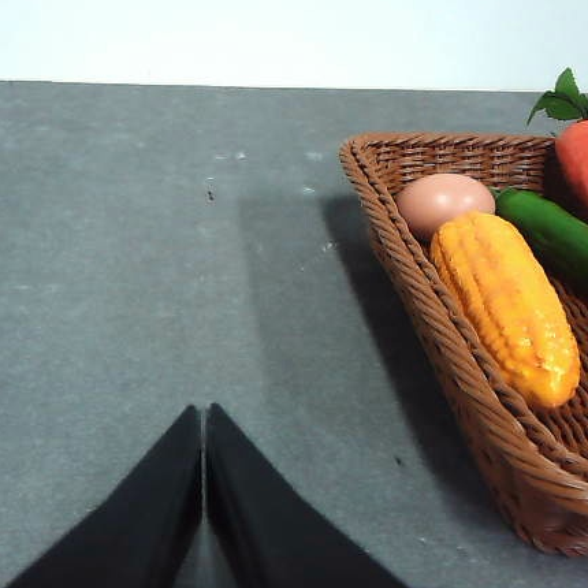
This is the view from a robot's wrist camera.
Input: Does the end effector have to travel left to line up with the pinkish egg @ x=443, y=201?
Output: No.
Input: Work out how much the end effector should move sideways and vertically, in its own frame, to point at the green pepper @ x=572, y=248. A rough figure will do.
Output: 21cm to the right; 4cm down.
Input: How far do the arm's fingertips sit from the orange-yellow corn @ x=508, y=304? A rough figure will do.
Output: 20cm.
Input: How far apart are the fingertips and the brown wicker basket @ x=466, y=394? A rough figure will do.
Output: 13cm.
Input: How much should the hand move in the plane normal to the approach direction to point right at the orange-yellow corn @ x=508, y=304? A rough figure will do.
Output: 13cm to the right; 4cm down.
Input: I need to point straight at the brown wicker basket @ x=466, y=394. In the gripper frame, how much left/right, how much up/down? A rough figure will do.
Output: 9cm to the right; 5cm down.
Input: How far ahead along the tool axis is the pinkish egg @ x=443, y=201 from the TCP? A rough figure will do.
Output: 27cm.
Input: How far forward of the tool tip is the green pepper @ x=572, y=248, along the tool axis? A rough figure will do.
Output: 23cm.
